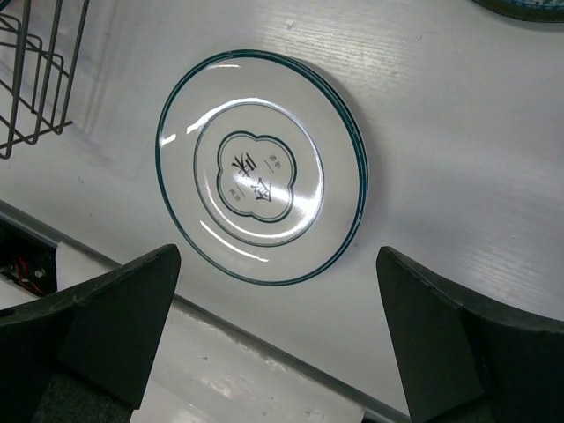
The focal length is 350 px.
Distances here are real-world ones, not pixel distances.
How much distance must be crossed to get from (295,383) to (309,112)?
256 mm

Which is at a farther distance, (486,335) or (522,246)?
(522,246)

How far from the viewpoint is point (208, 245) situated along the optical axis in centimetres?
30.2

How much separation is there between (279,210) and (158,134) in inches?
4.79

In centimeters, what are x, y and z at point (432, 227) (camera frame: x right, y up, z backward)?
(9.9, -1.3, -23.9)

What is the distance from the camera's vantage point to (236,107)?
0.836ft

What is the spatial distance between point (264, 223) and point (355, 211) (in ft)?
0.257

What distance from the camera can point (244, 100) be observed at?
24.9cm

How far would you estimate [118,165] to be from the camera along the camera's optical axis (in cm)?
34.7

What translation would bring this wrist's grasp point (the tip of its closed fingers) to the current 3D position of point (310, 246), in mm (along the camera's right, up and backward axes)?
(22, -9, -114)

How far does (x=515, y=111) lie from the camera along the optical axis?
199 millimetres

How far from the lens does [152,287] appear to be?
0.401 feet

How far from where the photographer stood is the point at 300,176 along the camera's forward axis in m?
0.253

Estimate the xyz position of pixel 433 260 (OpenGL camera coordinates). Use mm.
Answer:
(102, -37, -246)

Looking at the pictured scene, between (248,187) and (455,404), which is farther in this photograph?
(248,187)

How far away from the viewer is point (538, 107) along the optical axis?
0.194 meters

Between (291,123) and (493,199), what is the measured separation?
141 millimetres

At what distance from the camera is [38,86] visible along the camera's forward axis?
358mm

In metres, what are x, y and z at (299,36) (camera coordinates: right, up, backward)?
(0.006, 0.118, -0.236)

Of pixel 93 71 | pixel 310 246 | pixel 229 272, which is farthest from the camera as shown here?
pixel 93 71

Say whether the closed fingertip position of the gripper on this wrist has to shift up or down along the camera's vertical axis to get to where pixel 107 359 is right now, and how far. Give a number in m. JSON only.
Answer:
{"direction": "down", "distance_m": 0.021}

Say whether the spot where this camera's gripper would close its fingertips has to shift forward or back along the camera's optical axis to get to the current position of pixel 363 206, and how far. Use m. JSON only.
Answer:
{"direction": "forward", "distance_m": 0.094}

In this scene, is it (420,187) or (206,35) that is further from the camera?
(206,35)

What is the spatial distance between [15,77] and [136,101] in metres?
0.094

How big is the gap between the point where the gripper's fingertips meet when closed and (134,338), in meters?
0.063

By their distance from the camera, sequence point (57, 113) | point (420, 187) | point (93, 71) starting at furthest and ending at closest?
point (57, 113) → point (93, 71) → point (420, 187)

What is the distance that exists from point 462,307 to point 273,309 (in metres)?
0.258
